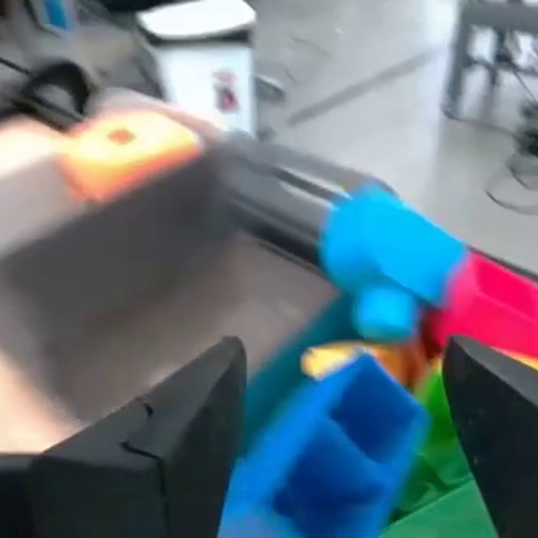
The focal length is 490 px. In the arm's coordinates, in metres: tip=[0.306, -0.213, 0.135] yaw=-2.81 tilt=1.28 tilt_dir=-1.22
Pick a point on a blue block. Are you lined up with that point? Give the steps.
Blue block: pixel (319, 477)
Going straight down, the gripper lands at: (343, 444)
Error right in the image ≈ -0.007 m
Error up in the image ≈ -0.005 m
Image right, in the arm's axes = (cos(yaw), sin(yaw)) = (cos(-2.81), sin(-2.81)) = (-0.946, -0.326)
Image up, in the arm's axes = (-sin(yaw), cos(yaw)) = (0.326, -0.946)
Move = error right × image right + error up × image up = -0.007 × (-0.946, -0.326) + (-0.005) × (0.326, -0.946) = (0.005, 0.007) m
Goal = tip + move = (0.306, -0.213) + (0.005, 0.007) = (0.311, -0.206) m
Distance to move = √(0.005² + 0.007²) = 0.009 m
Lined up (within 0.02 m)? 0.009 < 0.02, so yes
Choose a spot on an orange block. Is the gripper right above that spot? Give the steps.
Orange block: pixel (130, 144)
Going straight down, the gripper lands at: (343, 444)
Error right in the image ≈ -0.123 m
Error up in the image ≈ 0.226 m
Image right, in the arm's axes = (cos(yaw), sin(yaw)) = (cos(-2.81), sin(-2.81)) = (-0.946, -0.326)
Image up, in the arm's axes = (-sin(yaw), cos(yaw)) = (0.326, -0.946)
Move = error right × image right + error up × image up = -0.123 × (-0.946, -0.326) + 0.226 × (0.326, -0.946) = (0.190, -0.174) m
Goal = tip + move = (0.306, -0.213) + (0.190, -0.174) = (0.496, -0.387) m
Distance to move = √(0.190² + (-0.174)²) = 0.258 m
Lined up (within 0.02 m)? 0.258 ≥ 0.02, so no
